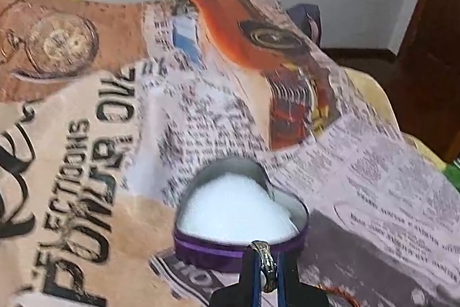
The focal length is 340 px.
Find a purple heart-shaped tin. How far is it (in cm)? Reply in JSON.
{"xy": [239, 213], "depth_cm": 26.1}
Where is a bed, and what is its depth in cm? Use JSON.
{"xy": [78, 161], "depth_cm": 27.9}
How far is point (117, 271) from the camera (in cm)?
19.7
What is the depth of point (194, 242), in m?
0.224
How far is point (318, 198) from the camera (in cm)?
31.2
